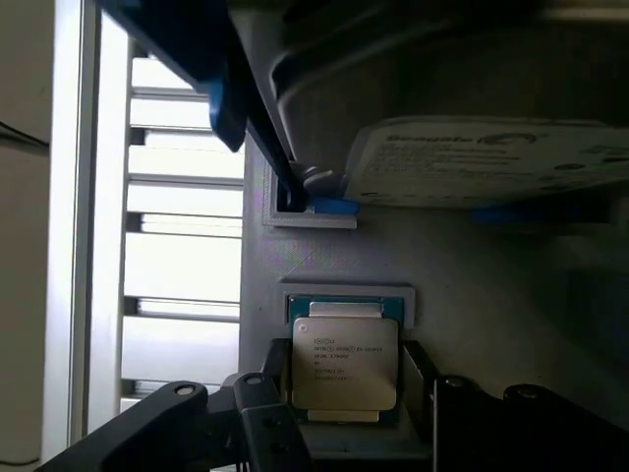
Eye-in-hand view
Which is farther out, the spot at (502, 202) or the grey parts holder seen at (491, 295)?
That would be the grey parts holder seen at (491, 295).
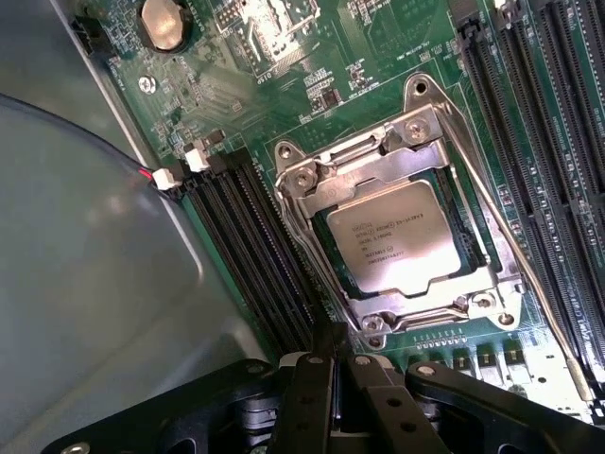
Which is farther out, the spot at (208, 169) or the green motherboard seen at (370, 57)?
That would be the spot at (208, 169).
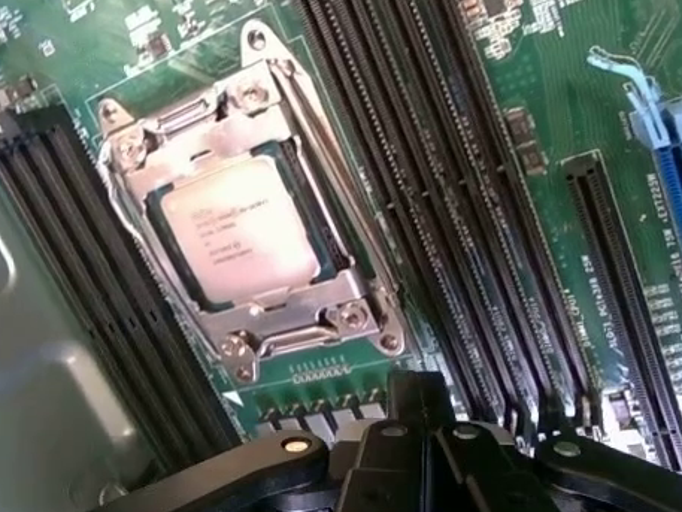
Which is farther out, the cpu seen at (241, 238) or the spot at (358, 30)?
That would be the cpu seen at (241, 238).
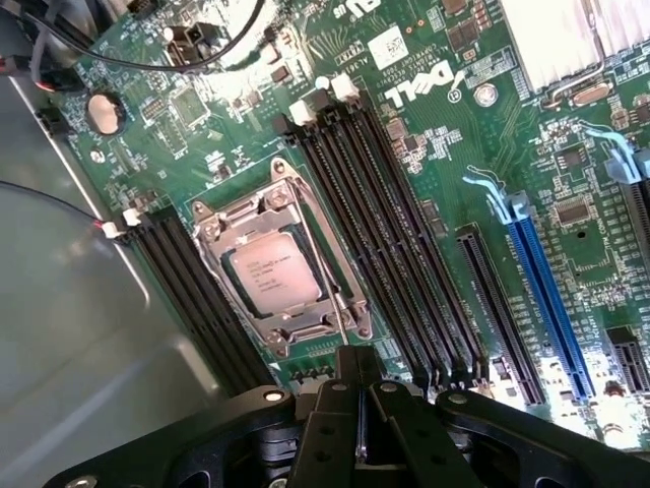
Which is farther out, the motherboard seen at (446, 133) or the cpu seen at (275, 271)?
That would be the cpu.
